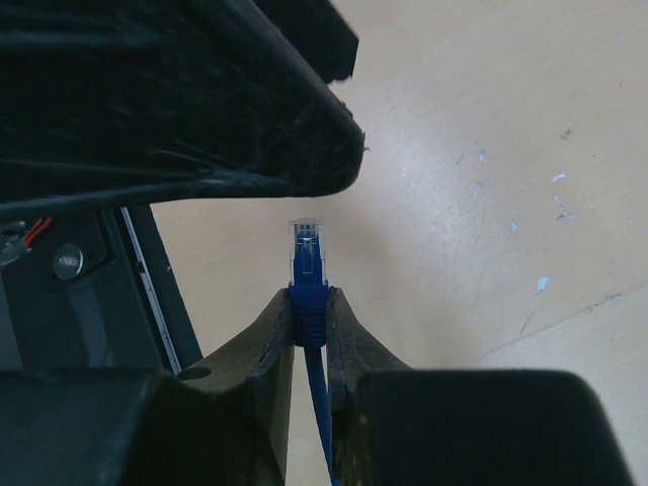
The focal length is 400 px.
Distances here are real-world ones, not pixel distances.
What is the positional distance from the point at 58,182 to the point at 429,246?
0.228m

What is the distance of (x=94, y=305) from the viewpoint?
12.86 inches

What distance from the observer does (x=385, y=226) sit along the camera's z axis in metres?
0.270

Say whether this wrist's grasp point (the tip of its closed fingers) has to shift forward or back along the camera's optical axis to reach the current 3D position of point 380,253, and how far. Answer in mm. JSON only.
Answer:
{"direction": "forward", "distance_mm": 120}

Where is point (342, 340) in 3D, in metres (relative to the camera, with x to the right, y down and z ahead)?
(0.004, 0.022, 0.093)

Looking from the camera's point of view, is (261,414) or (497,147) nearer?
(261,414)

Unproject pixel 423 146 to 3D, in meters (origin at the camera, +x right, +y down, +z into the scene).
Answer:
(0.066, -0.067, 0.271)

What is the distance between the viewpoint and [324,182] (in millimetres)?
69

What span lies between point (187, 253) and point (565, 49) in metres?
0.298

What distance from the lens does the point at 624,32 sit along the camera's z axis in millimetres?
245

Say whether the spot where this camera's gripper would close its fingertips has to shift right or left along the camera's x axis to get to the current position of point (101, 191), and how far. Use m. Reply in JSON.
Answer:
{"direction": "left", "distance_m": 0.030}

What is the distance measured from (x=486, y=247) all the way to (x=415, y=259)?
4.5 centimetres

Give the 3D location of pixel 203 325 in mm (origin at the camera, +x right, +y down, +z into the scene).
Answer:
(-92, 59, 298)

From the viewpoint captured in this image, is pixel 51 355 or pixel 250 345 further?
pixel 51 355

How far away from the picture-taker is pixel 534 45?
26.0cm

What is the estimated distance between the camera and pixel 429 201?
0.265 metres

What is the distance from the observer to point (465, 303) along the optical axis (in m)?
0.250

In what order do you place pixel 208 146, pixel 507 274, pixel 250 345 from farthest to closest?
pixel 507 274 > pixel 250 345 > pixel 208 146

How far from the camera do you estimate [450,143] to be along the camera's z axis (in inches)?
10.48

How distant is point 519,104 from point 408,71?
7.8 cm

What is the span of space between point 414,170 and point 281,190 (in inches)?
8.52

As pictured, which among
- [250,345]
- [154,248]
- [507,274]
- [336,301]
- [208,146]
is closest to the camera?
[208,146]

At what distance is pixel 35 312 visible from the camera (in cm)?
34.1

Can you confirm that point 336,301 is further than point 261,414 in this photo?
Yes

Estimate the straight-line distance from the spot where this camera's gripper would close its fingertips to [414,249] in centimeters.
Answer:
13.1

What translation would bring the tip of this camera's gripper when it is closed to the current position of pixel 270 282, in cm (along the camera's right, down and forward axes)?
(-3.4, 0.7, 13.9)
